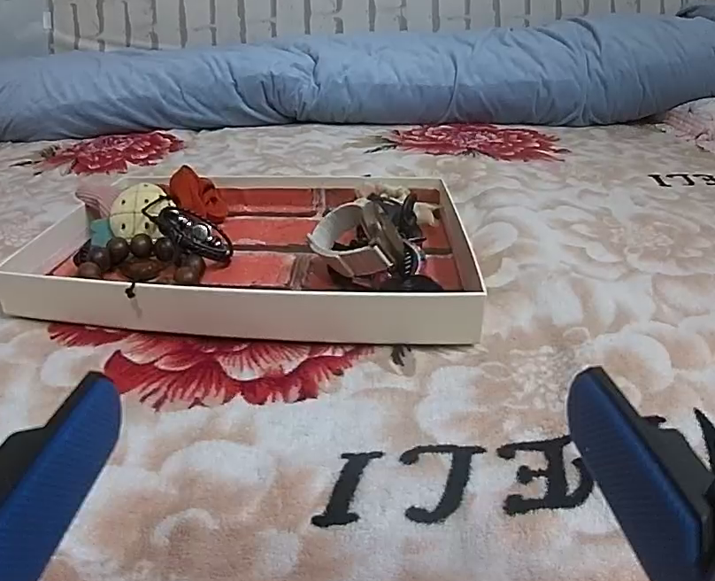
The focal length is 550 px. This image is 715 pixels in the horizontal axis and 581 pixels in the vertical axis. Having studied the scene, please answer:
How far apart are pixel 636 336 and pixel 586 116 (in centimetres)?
70.4

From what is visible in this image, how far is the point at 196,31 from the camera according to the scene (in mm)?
1245

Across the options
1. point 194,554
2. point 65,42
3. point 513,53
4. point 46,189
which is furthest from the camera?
point 65,42

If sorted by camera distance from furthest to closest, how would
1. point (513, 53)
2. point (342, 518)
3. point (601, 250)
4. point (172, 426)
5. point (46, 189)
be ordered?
point (513, 53) → point (46, 189) → point (601, 250) → point (172, 426) → point (342, 518)

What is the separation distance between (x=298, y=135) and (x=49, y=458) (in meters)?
0.836

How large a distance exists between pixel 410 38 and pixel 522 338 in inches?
33.26

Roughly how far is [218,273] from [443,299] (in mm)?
183

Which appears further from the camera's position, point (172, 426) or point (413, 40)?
point (413, 40)

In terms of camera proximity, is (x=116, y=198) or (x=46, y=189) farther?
(x=46, y=189)

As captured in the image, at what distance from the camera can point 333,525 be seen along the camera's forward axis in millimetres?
204

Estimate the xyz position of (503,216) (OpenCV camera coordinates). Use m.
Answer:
(0.133, -0.065, 0.481)

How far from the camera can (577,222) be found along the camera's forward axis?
1.565 ft

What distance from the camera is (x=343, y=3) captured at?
3.981 ft

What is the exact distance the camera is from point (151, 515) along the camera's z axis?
0.203 meters

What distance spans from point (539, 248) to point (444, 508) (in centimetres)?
27.3

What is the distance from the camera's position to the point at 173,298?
1.038 feet

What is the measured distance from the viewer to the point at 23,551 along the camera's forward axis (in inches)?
2.46

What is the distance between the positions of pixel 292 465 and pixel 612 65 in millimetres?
909

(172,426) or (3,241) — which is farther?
(3,241)

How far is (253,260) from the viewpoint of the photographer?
42.8 cm

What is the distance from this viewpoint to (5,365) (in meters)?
0.290

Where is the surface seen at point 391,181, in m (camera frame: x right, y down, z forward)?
(0.033, -0.105, 0.520)

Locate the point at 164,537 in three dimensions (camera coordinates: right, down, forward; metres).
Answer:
(-0.075, 0.101, 0.192)
